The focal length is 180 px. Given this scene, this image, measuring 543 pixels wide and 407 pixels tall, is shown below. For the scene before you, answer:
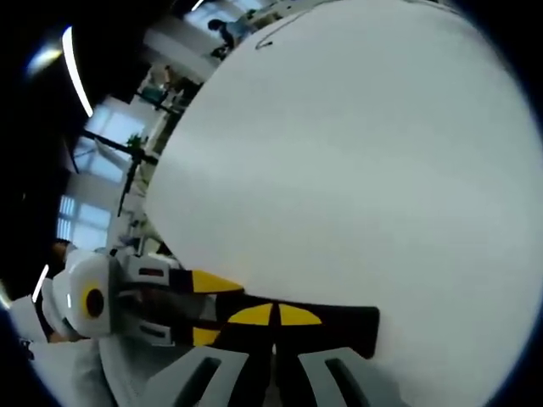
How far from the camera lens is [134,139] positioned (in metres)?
2.092

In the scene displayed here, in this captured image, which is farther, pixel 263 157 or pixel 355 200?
pixel 263 157

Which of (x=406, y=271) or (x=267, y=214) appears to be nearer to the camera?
(x=406, y=271)

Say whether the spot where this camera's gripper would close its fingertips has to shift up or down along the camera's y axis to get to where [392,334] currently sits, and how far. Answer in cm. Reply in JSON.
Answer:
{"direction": "down", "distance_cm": 2.6}

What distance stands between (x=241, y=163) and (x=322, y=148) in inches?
4.54

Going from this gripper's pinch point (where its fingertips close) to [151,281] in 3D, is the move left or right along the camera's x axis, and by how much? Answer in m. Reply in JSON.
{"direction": "left", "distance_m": 0.101}

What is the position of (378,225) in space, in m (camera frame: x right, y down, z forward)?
(0.075, 0.006, 0.112)

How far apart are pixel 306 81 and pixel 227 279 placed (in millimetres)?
282

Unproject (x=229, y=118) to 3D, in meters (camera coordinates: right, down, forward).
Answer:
(-0.084, -0.191, 0.301)

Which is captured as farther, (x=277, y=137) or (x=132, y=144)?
(x=132, y=144)

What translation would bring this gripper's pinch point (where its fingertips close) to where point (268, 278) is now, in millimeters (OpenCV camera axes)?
(-16, 1, 29)

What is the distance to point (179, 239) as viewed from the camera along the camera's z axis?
288 millimetres

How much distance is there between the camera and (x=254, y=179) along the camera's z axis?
0.672 feet

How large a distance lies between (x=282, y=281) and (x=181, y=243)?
215 millimetres

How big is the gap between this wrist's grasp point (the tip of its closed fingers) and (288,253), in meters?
0.035

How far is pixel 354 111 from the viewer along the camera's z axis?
14.5 centimetres

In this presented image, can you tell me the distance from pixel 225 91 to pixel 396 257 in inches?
19.77

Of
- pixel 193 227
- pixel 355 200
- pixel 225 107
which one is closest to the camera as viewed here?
pixel 355 200

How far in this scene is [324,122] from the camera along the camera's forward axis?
164 millimetres

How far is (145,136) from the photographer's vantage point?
2221mm

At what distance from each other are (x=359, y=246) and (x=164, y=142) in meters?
2.345

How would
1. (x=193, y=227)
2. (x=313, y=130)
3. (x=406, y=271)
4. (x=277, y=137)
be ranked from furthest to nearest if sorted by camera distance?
(x=193, y=227) > (x=277, y=137) > (x=313, y=130) > (x=406, y=271)

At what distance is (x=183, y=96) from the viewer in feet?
5.593

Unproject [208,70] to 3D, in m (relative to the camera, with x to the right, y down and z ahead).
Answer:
(-1.188, -2.685, 2.298)

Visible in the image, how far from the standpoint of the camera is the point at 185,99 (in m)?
1.757

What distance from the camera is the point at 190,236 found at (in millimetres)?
264

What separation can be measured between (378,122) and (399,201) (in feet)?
0.258
